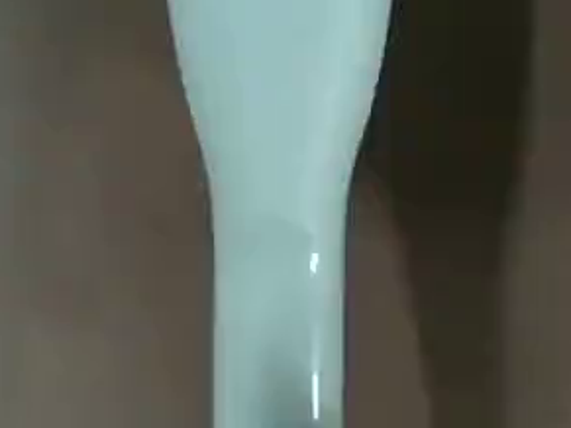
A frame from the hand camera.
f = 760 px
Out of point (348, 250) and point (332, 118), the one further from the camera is point (348, 250).
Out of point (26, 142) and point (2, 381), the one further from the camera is point (2, 381).
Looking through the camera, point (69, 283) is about 239 millimetres away.
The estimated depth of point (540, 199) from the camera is 215 millimetres.
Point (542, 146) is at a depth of 208 millimetres.
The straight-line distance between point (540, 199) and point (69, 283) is 144 millimetres.
